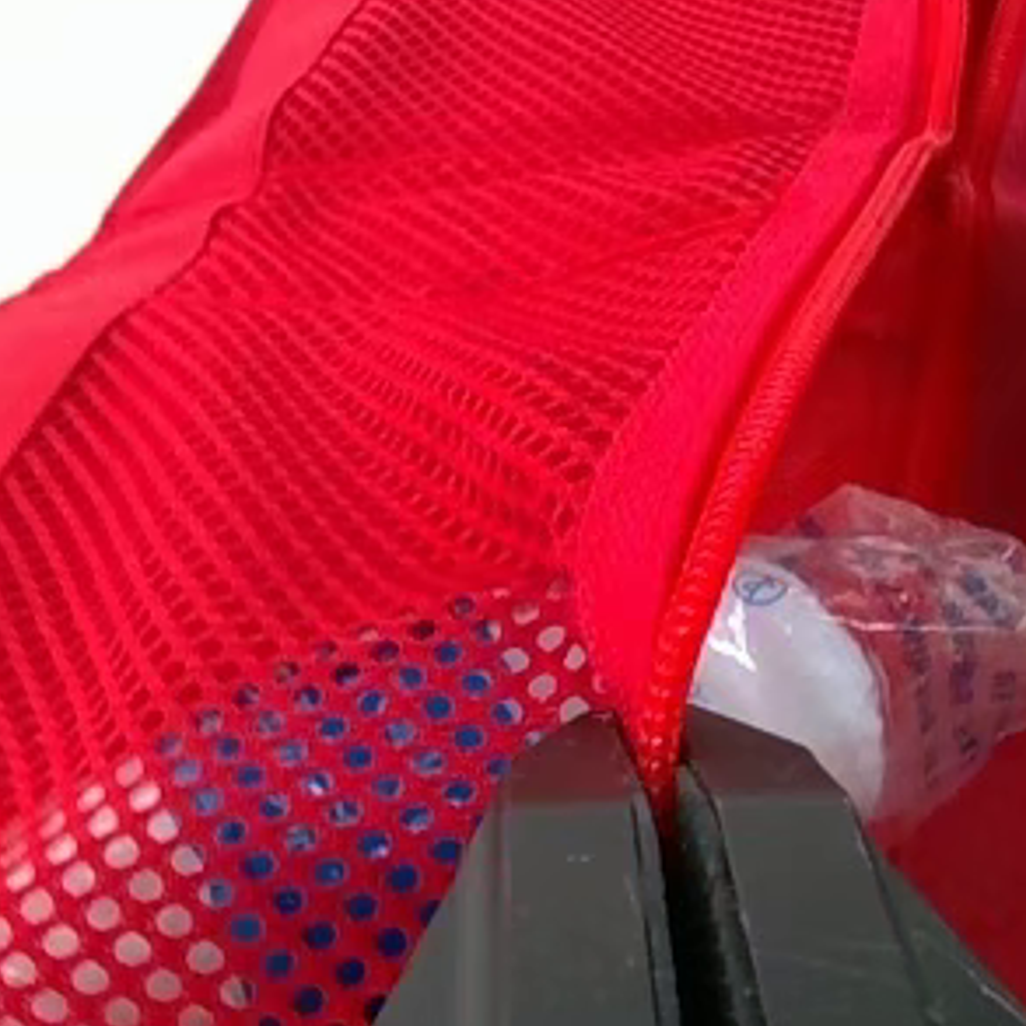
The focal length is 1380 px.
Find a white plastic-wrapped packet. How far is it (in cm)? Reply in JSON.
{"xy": [898, 639], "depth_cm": 12.3}
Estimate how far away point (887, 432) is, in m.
0.16
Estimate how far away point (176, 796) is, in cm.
12.3
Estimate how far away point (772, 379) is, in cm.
11.6
